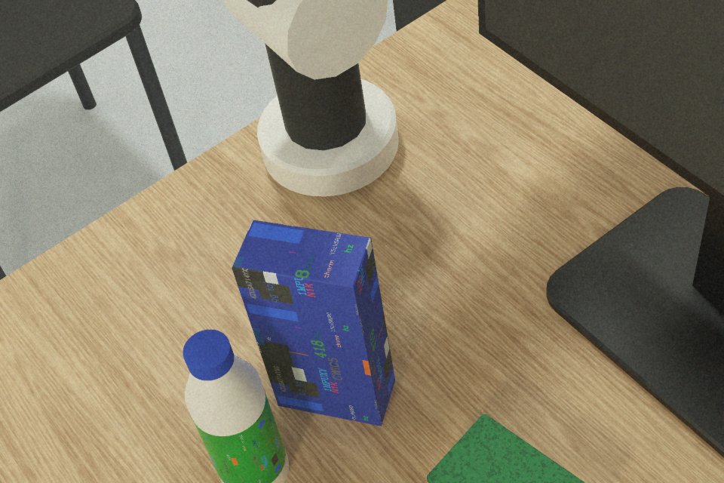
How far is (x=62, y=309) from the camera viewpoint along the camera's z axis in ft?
3.048

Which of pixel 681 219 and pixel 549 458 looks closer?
pixel 549 458

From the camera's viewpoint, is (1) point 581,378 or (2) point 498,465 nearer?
(2) point 498,465

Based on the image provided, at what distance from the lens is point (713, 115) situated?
711mm

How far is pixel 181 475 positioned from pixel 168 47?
1715 millimetres

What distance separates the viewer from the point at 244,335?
89.1 centimetres

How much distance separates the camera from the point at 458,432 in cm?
81.5

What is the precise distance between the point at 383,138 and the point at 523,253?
0.522 feet

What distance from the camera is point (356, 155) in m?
0.953

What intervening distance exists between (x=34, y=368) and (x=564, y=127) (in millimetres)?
501

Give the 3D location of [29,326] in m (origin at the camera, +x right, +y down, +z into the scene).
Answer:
(-0.276, 0.071, 0.921)

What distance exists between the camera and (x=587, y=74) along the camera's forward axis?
0.799 m

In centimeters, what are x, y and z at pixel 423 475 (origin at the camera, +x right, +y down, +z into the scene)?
(4.4, 16.8, 79.6)

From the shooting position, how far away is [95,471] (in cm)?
82.9

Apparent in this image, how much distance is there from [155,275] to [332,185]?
17.0 cm

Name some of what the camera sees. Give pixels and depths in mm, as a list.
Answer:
- bottle (232, 412): 710 mm

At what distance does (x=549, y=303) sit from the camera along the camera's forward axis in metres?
0.872

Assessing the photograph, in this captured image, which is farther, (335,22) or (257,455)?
(335,22)
